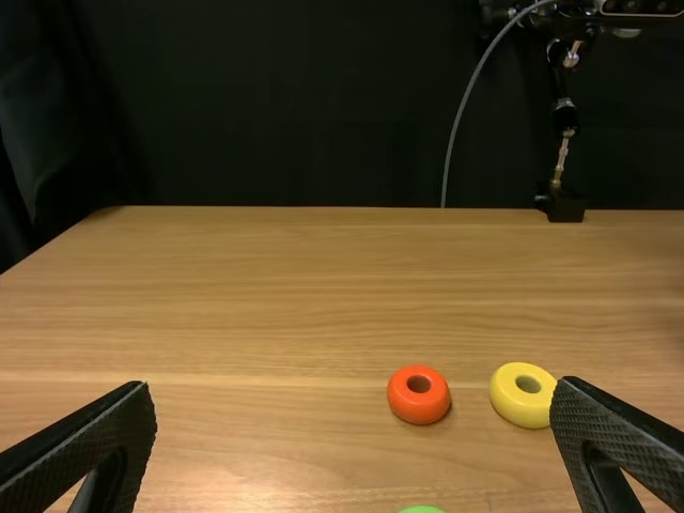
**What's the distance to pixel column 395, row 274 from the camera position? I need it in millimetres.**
Approximately 456 millimetres

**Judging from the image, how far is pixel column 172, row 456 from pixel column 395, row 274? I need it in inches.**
Approximately 10.9 inches

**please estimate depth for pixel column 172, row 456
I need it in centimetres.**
Approximately 26.1 centimetres

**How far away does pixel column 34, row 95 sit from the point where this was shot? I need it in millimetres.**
Approximately 509 millimetres

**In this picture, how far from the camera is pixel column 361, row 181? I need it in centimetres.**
Approximately 68.5 centimetres

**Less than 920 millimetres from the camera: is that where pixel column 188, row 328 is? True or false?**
True

